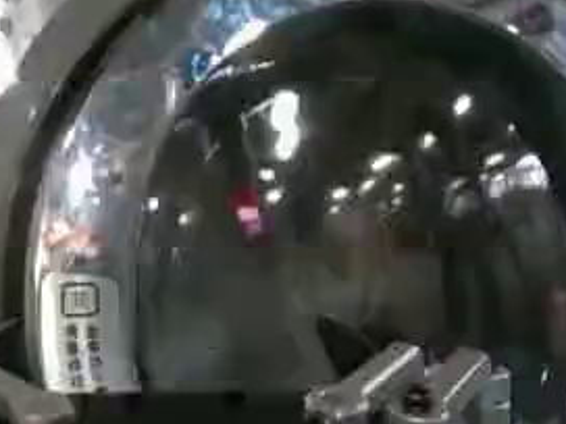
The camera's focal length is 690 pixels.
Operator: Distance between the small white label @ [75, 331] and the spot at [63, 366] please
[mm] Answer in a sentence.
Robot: distance from the small white label @ [75, 331] to the spot at [63, 366] is roughly 26 mm
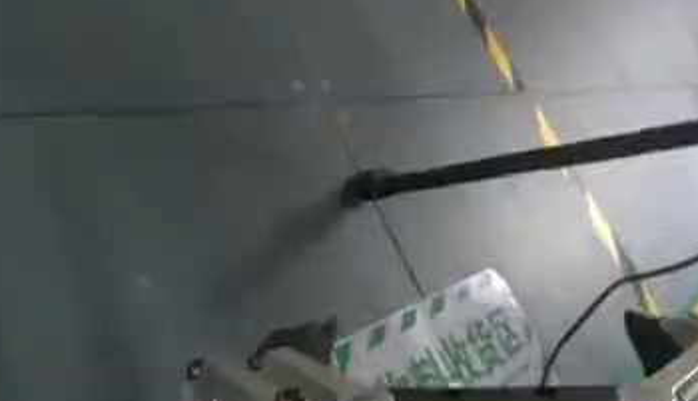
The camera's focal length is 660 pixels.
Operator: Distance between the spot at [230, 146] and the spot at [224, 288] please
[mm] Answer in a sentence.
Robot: distance from the spot at [230, 146] to the spot at [224, 288] is roughly 163 mm
